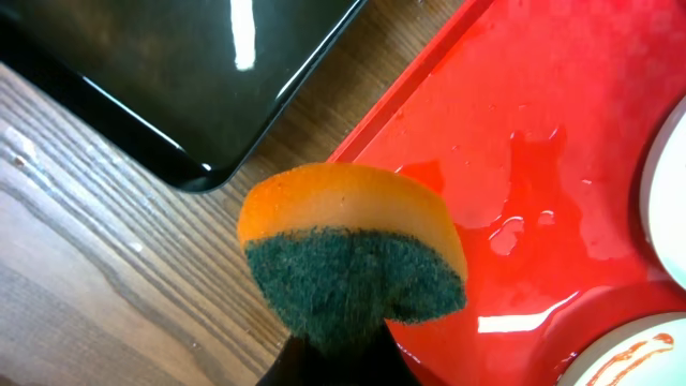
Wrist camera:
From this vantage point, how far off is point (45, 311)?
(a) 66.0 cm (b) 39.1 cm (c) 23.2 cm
c

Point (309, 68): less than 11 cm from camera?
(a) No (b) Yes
a

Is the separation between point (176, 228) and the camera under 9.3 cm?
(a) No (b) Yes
a

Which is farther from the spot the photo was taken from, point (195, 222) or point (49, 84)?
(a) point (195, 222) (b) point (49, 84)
a

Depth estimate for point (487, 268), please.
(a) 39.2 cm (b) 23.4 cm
b

